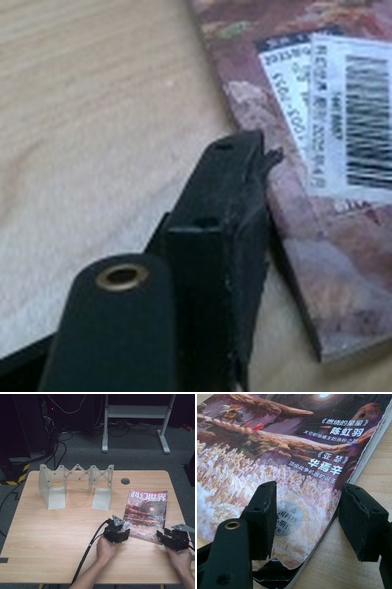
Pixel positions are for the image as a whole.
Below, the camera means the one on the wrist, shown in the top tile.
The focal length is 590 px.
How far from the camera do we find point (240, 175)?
80 millimetres

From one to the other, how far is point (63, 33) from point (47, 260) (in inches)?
2.08

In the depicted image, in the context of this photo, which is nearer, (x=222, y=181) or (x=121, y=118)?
(x=222, y=181)

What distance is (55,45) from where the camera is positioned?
13.3 cm

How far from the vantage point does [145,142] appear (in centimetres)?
12.1

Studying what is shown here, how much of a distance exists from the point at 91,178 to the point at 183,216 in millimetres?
48

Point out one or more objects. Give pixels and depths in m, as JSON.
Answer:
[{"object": "barcode sticker", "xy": [358, 113], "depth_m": 0.100}]

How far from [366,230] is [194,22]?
6.9 centimetres

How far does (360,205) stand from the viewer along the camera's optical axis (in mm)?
92

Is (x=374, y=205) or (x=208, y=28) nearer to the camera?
(x=374, y=205)

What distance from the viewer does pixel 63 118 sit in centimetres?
12.4

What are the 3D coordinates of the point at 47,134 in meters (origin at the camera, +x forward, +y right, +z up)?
(0.122, -0.028, 0.012)

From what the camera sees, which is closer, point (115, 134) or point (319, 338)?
point (319, 338)

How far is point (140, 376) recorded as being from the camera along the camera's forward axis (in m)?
0.06

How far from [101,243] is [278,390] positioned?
1.58 inches

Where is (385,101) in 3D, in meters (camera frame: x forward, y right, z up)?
(0.102, 0.034, 0.017)

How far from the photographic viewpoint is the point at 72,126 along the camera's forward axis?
12.3 cm

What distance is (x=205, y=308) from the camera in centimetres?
7.3
